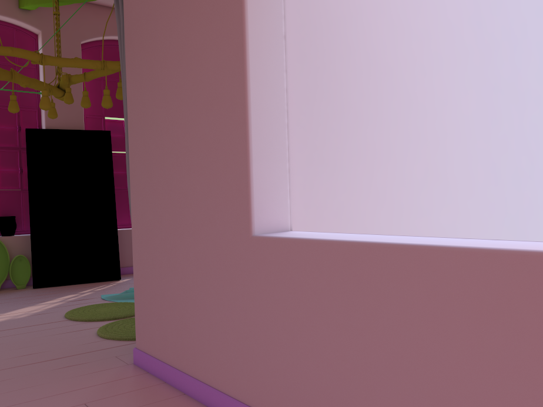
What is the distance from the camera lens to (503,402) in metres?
1.45

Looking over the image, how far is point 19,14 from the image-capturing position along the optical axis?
7296mm

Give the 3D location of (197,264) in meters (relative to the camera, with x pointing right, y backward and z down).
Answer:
(-0.40, -2.82, 0.33)

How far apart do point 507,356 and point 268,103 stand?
60.4 inches

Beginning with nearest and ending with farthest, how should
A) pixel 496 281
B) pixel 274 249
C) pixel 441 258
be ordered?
pixel 496 281, pixel 441 258, pixel 274 249

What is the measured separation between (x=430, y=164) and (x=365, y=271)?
1.73 meters

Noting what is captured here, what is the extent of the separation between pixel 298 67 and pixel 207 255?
1.08 meters

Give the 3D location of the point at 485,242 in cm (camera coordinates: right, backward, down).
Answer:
(68, -166, 12)

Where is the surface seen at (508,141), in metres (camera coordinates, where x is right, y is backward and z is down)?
(1.81, -3.96, -0.47)

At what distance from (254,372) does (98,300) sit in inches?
160

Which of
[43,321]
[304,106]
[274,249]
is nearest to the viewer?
[274,249]

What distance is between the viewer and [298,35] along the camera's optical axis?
8.84ft

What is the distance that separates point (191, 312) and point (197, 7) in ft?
5.37

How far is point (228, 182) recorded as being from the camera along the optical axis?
2.55m

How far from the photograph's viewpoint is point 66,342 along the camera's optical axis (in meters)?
4.18

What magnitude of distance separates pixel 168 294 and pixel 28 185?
4963mm

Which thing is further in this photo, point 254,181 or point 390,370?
point 254,181

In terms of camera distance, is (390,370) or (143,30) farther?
(143,30)

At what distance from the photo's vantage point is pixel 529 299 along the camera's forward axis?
1384mm

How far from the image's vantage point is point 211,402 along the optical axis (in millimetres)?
2718

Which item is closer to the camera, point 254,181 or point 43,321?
point 254,181

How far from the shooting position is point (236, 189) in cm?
250

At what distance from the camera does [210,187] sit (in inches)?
106
